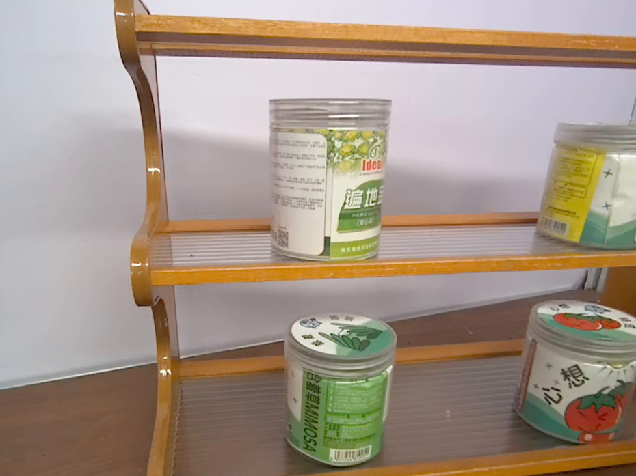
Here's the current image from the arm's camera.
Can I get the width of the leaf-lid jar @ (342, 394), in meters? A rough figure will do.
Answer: 0.07 meters
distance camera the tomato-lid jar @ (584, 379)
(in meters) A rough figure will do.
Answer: 0.35 meters
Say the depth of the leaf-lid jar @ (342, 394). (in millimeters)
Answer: 322 millimeters
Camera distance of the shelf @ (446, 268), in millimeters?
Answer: 313 millimeters
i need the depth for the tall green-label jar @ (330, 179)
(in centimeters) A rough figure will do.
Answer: 30 centimeters
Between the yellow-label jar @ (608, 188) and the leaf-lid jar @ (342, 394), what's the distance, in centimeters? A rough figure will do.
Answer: 25 centimeters
